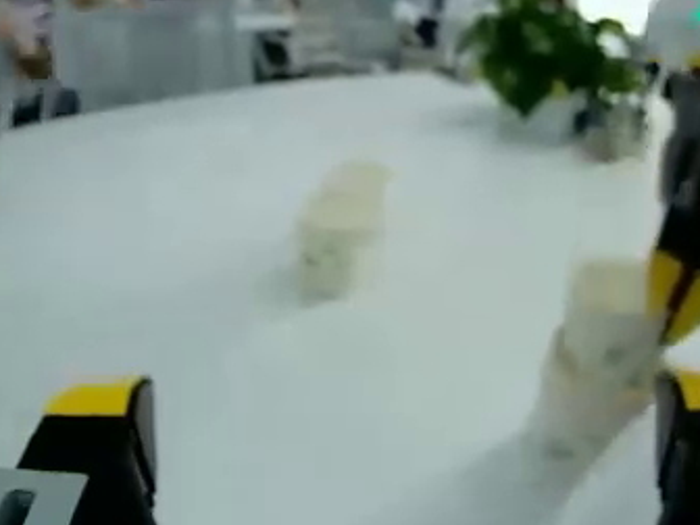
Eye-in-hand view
The range from the camera to the surface at (228,32) is 101.8 centimetres.
The surface at (678,307) has a depth from the camera of 16.8 centimetres.
Of the surface at (657,340) and the surface at (632,82), the one in front from the camera's view is the surface at (657,340).
Looking through the camera, the surface at (257,323) is about 38.4 centimetres away.
